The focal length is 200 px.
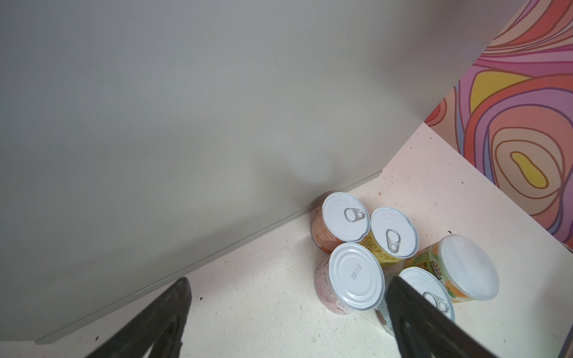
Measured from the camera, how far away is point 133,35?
7.1 cm

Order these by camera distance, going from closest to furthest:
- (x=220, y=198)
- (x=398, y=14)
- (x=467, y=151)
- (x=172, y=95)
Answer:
(x=172, y=95)
(x=398, y=14)
(x=220, y=198)
(x=467, y=151)

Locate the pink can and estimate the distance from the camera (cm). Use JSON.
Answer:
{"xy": [355, 276], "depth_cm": 25.3}

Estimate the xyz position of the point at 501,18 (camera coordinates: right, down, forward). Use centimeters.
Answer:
(21.8, -15.0, 20.4)

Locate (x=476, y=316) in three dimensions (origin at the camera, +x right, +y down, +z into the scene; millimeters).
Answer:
(295, 206, 313)

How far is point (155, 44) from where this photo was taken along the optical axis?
7.6 cm

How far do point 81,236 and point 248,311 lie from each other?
0.203m

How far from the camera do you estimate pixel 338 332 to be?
26.9cm

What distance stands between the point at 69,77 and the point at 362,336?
1.170 ft

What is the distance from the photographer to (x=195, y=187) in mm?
151

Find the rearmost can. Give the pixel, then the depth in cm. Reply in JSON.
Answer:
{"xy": [345, 217], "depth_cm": 29.8}

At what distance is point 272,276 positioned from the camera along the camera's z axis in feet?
0.954

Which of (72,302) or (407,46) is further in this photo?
(72,302)

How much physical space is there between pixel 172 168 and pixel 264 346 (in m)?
0.237

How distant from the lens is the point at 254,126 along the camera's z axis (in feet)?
0.443

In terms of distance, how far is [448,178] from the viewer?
0.475 meters

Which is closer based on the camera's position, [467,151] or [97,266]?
[97,266]

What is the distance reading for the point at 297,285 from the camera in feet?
0.953

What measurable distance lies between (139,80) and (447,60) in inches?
10.73
